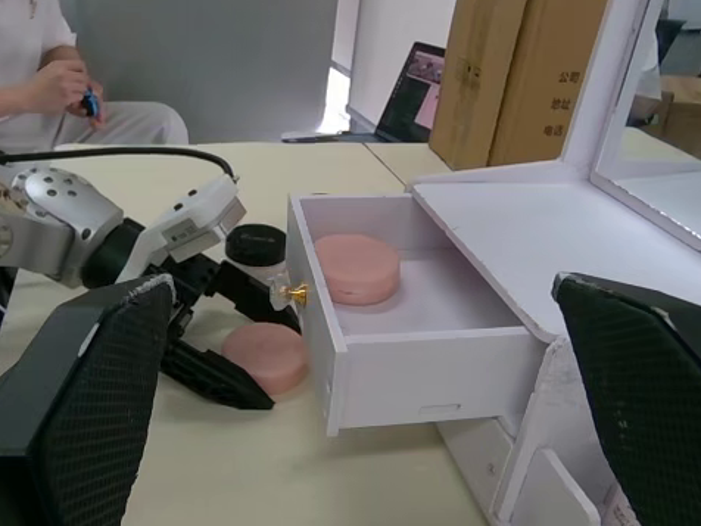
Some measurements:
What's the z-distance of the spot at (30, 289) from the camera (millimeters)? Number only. 402
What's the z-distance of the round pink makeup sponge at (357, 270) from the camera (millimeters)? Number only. 327
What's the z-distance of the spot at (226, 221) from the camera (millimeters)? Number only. 332
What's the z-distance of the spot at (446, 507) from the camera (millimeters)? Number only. 305
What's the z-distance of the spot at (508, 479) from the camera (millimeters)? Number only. 276
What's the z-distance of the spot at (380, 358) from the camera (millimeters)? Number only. 244
